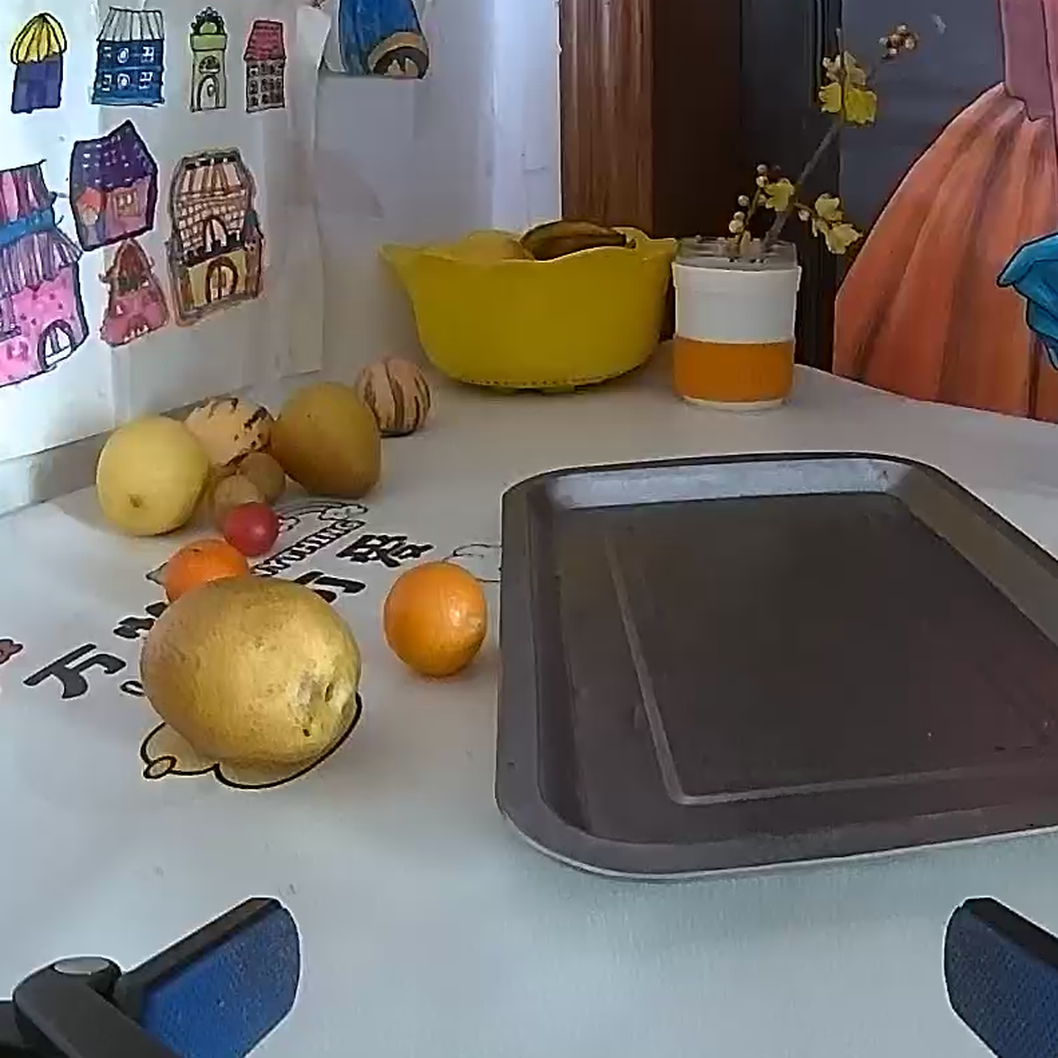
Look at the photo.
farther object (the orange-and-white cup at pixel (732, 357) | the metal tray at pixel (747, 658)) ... The orange-and-white cup.
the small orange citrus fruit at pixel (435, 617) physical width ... 1.3 inches.
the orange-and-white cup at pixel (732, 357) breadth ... 3.0 inches.
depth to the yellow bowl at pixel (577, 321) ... 24.0 inches.
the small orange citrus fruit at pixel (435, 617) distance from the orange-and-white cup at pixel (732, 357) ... 14.6 inches.
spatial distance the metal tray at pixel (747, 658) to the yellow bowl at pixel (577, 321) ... 14.5 inches.
